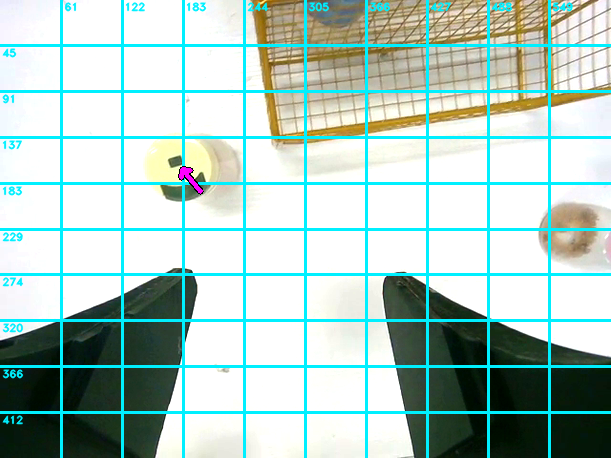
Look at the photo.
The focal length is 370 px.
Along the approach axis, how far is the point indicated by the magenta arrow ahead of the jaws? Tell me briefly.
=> Estimated 115 mm.
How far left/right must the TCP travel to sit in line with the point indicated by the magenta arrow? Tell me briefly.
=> Should be 77 mm to the left.
